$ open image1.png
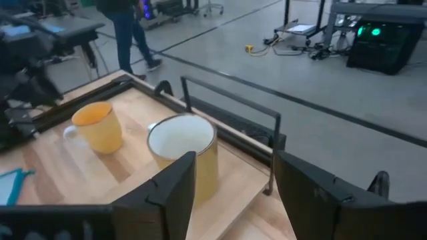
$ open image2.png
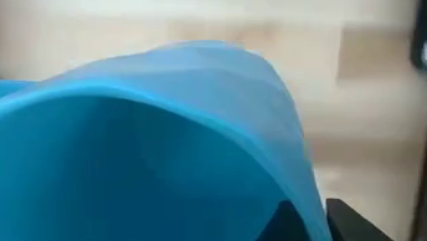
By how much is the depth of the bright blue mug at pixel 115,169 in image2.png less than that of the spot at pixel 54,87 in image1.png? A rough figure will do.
0.3 m
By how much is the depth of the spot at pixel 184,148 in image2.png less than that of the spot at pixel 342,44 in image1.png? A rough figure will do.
2.4 m
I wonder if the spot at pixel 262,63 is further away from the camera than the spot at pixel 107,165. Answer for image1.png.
yes
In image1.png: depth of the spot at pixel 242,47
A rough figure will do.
3.1 m
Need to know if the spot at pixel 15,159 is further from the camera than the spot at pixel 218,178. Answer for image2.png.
no
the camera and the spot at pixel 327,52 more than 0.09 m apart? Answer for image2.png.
yes
